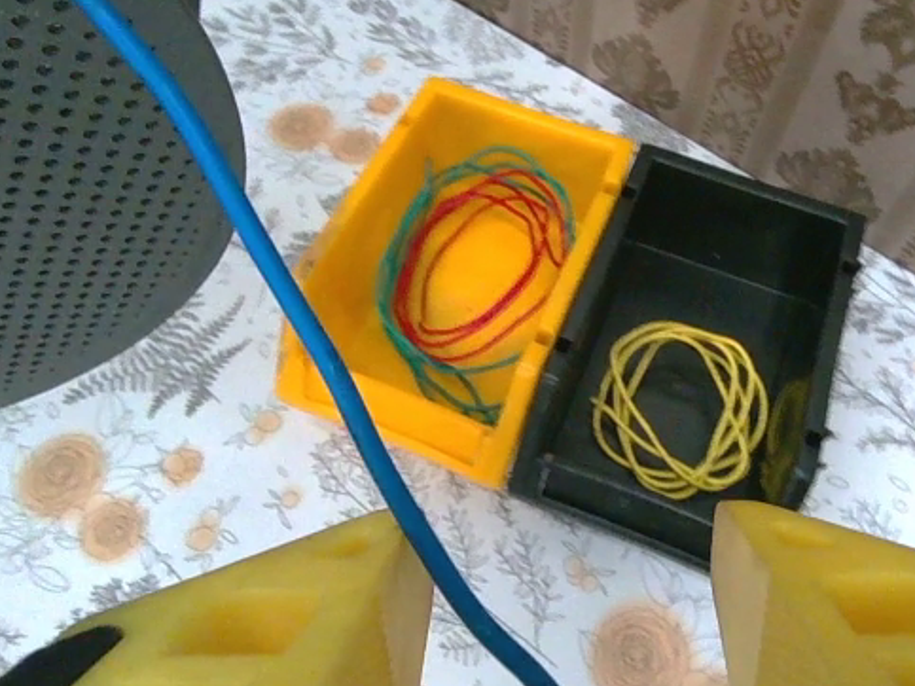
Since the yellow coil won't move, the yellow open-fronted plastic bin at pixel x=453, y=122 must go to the right in the image to meet it.
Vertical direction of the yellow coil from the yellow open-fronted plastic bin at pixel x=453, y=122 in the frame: down
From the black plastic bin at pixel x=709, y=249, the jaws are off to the left as seen in the photo.
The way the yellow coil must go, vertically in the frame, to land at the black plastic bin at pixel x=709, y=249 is up.
